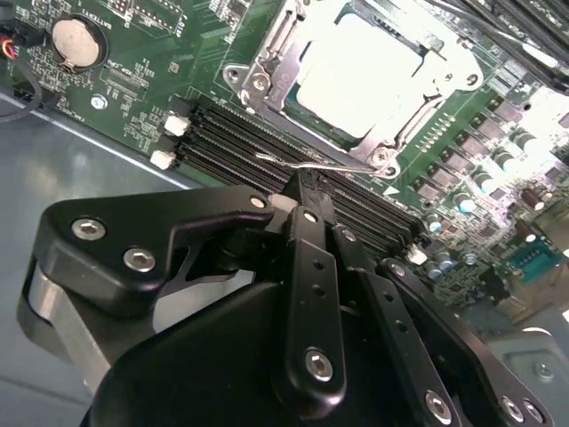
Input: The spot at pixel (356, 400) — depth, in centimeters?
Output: 6.6 cm
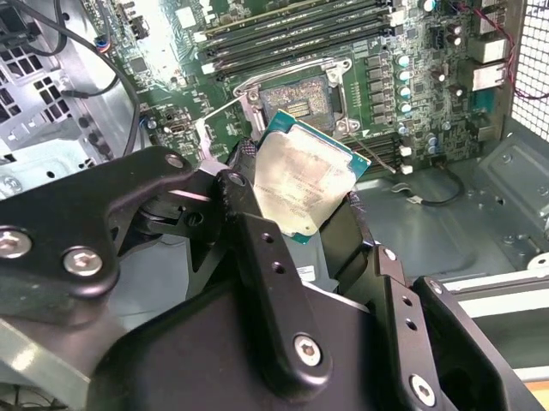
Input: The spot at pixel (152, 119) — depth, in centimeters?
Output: 31.3 cm
